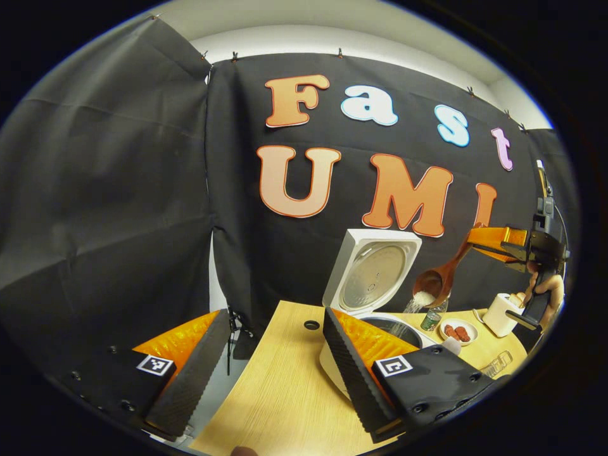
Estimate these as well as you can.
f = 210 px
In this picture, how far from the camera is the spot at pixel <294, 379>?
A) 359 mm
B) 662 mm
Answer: A)
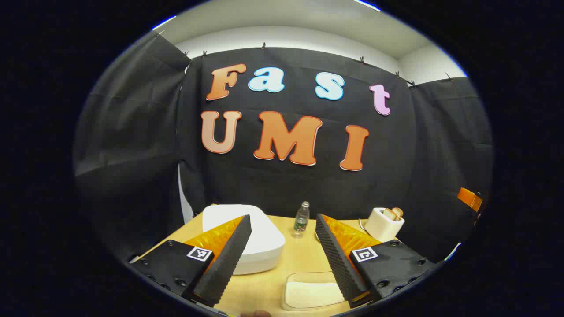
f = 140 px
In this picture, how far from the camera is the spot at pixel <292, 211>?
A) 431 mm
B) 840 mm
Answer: B)
